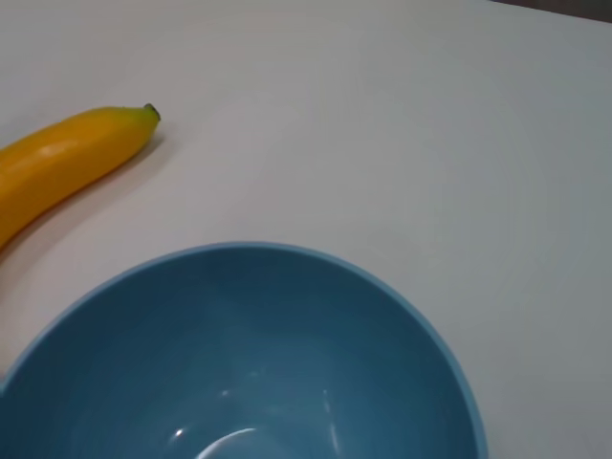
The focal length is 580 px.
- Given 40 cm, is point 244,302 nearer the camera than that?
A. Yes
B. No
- A.
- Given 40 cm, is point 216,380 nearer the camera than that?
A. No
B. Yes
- B.
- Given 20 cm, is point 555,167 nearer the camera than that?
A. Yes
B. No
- B.
